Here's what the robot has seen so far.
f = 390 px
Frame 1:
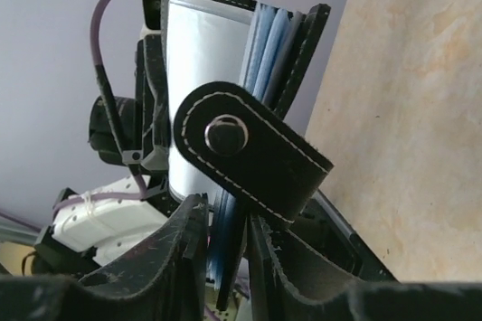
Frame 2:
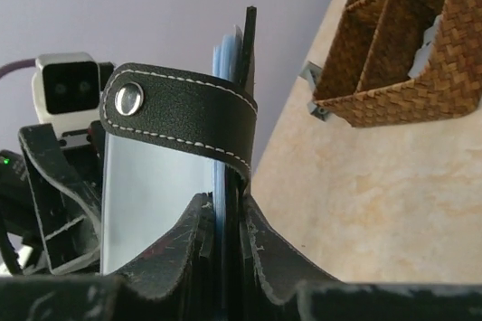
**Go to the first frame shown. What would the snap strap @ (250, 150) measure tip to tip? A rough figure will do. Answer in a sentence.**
It's about 5 cm long.

